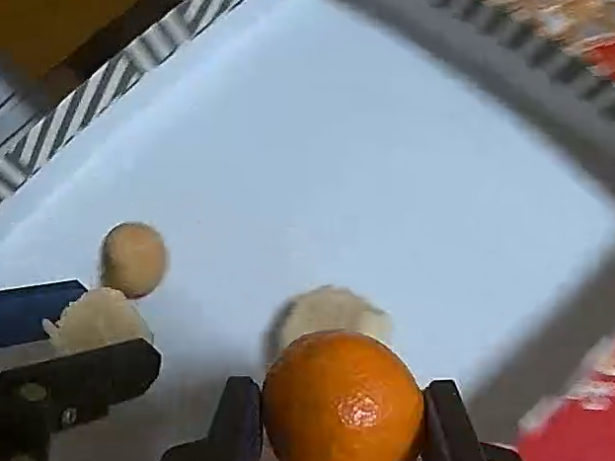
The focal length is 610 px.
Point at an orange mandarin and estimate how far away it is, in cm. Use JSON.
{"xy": [345, 426], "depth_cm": 10.5}
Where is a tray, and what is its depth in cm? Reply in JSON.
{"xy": [345, 151], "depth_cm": 23.5}
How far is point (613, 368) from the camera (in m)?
0.17
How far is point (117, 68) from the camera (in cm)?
25.4
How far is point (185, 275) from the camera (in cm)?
23.0
